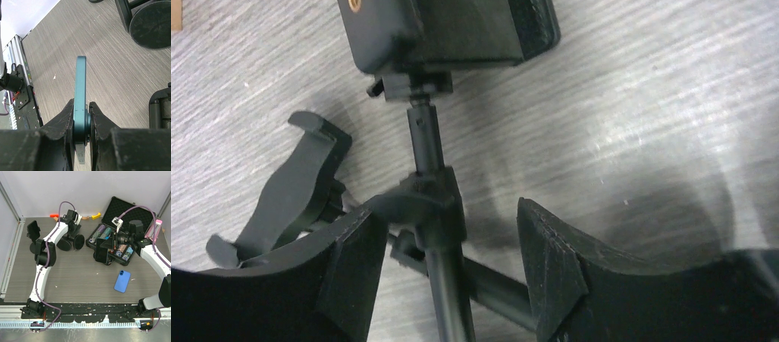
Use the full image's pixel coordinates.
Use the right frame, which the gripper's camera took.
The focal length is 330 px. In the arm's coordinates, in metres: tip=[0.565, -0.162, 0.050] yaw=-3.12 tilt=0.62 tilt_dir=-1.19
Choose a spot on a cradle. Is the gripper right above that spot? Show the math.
Cradle: pixel (439, 17)
Going straight down, the gripper lands at: (450, 201)
Gap right in the picture ≈ 0.007 m (measured in the arm's xy plane; from this camera angle, the point appears left of the landing spot)
Gap up in the picture ≈ 0.073 m
Picture right, in the arm's axes = (cos(yaw), sin(yaw)) = (cos(-3.12), sin(-3.12)) = (-1.000, -0.022)
Picture up, in the arm's axes = (-sin(yaw), cos(yaw)) = (0.022, -1.000)
Move = gap right × picture right + gap up × picture up = 0.007 × (-1.000, -0.022) + 0.073 × (0.022, -1.000) = (-0.005, -0.073) m
New position = tip + move = (0.565, -0.162) + (-0.005, -0.073) = (0.560, -0.235) m
Distance to move = √((-0.005)² + (-0.073)²) = 0.073 m
Lined up (within 0.02 m)? 0.073 ≥ 0.02, so no
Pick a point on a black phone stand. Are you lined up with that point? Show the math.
Black phone stand: pixel (428, 168)
Going straight down, the gripper lands at: (450, 201)
Gap right in the picture ≈ -0.005 m
Gap up in the picture ≈ 0.020 m
Picture right, in the arm's axes = (cos(yaw), sin(yaw)) = (cos(-3.12), sin(-3.12)) = (-1.000, -0.022)
Picture up, in the arm's axes = (-sin(yaw), cos(yaw)) = (0.022, -1.000)
Move = gap right × picture right + gap up × picture up = -0.005 × (-1.000, -0.022) + 0.020 × (0.022, -1.000) = (0.005, -0.020) m
New position = tip + move = (0.565, -0.162) + (0.005, -0.020) = (0.570, -0.182) m
Distance to move = √(0.005² + (-0.020)²) = 0.021 m
Lined up (within 0.02 m)? 0.021 ≥ 0.02, so no
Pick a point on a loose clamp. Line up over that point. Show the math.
Loose clamp: pixel (287, 191)
Going straight down, the gripper lands at: (450, 201)
Gap right in the picture ≈ -0.078 m
Gap up in the picture ≈ 0.001 m
Picture right, in the arm's axes = (cos(yaw), sin(yaw)) = (cos(-3.12), sin(-3.12)) = (-1.000, -0.022)
Picture up, in the arm's axes = (-sin(yaw), cos(yaw)) = (0.022, -1.000)
Move = gap right × picture right + gap up × picture up = -0.078 × (-1.000, -0.022) + 0.001 × (0.022, -1.000) = (0.078, 0.001) m
New position = tip + move = (0.565, -0.162) + (0.078, 0.001) = (0.643, -0.161) m
Distance to move = √(0.078² + 0.001²) = 0.078 m
Lined up already (within 0.02 m)? 0.078 ≥ 0.02, so no
